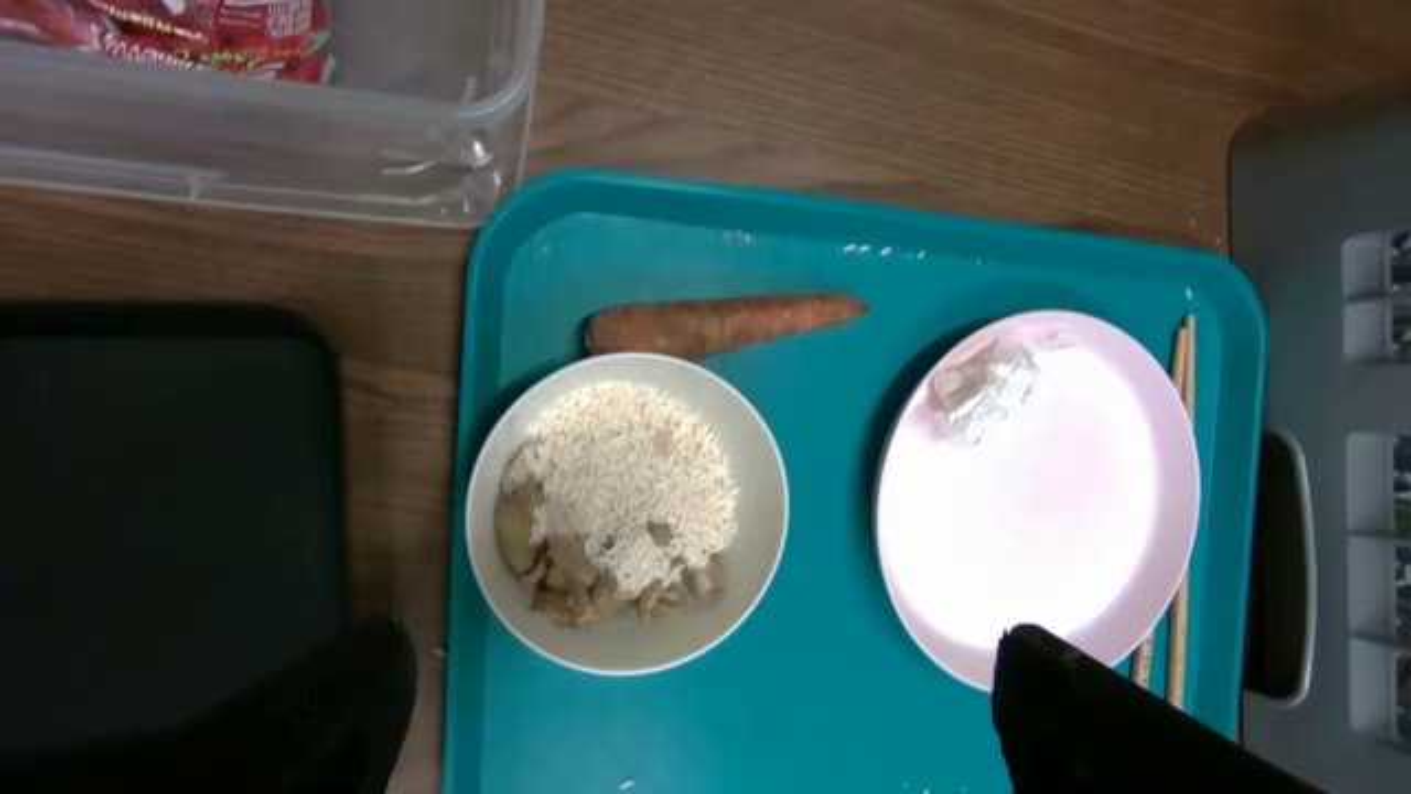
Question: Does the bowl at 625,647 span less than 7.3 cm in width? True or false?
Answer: False

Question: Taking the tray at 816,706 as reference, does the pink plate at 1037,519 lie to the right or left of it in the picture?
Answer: Right

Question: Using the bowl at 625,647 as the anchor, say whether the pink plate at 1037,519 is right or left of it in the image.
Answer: Right

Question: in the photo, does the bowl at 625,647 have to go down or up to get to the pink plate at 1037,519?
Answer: Up

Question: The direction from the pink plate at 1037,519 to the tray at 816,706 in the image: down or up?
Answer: Down

